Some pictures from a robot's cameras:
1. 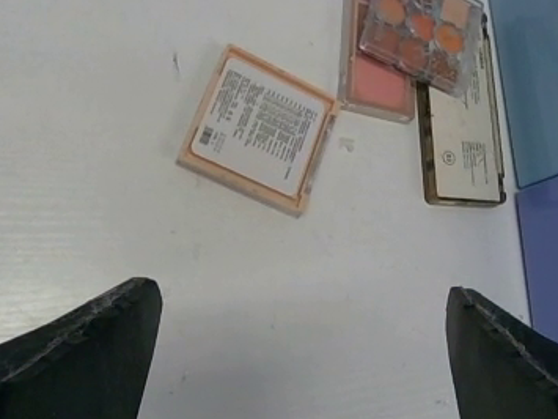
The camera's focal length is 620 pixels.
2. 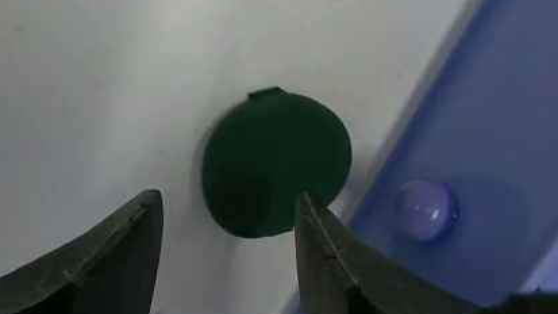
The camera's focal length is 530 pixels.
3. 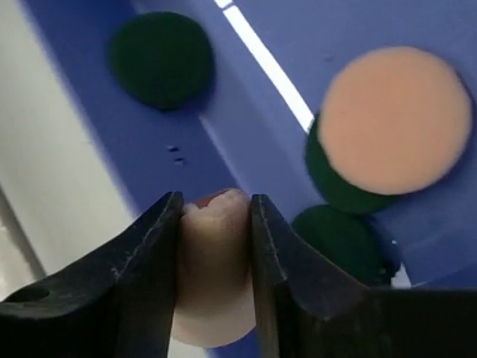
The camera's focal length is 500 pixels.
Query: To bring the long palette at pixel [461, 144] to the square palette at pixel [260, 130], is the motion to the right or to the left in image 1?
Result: left
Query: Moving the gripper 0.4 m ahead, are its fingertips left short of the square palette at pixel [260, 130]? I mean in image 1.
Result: no
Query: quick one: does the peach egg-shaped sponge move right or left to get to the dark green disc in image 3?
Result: left
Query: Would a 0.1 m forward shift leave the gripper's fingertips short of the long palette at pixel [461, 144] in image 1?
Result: yes
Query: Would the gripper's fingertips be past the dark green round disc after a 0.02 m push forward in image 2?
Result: no
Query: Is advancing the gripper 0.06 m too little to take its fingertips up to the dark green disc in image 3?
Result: yes
